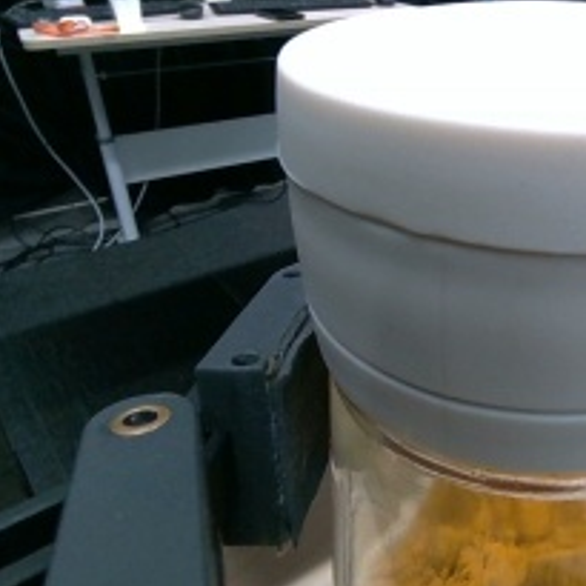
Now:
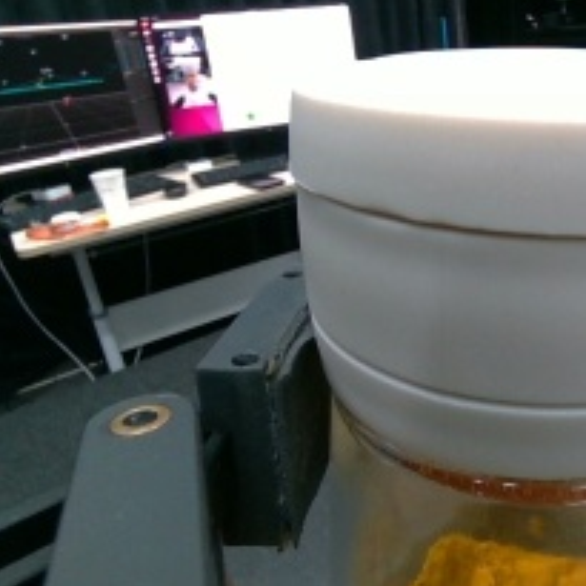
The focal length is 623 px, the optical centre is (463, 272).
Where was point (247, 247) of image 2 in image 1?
[261, 97]
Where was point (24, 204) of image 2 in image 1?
[34, 11]
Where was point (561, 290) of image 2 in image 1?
moved
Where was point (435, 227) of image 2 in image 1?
moved
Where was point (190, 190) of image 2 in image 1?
[206, 14]
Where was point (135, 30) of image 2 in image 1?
out of view
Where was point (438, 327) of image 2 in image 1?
moved
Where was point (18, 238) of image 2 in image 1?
[25, 33]
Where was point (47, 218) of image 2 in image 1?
[56, 18]
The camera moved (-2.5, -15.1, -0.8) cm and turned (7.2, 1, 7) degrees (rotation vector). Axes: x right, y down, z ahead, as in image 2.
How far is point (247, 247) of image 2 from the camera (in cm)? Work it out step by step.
In image 1: (261, 97)
Lens distortion: small
Corrected for the turn = (261, 97) rotated by (-7.2, -1, -7) degrees = (239, 204)
Shift in y = 204 - 247 = -43 px
Pixels from centre = 204 - 272 = -68 px
Depth = (focal length * move down - pixels from centre * move ahead) / shift = (623 * (-15.1) - (-68) * (-0.8)) / (-43) = (-9407.3 - 54.4) / (-43) = -9461.7 / (-43) = 220.0 cm
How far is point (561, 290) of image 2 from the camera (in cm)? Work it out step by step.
In image 1: it moved, so can't triangulate
Estimated depth ≈ 5.5 cm
